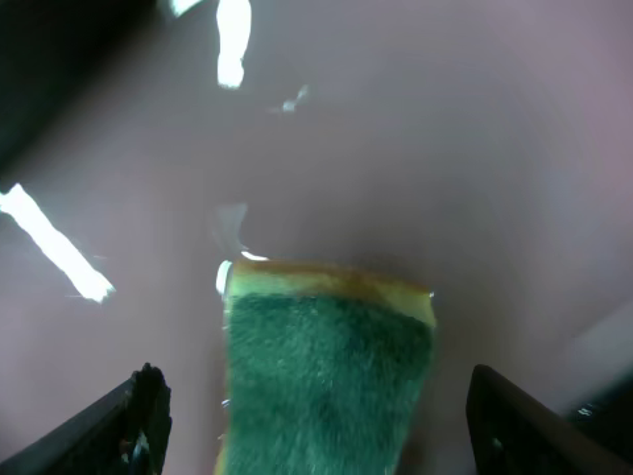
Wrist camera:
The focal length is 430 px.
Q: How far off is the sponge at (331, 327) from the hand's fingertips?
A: 1.7cm
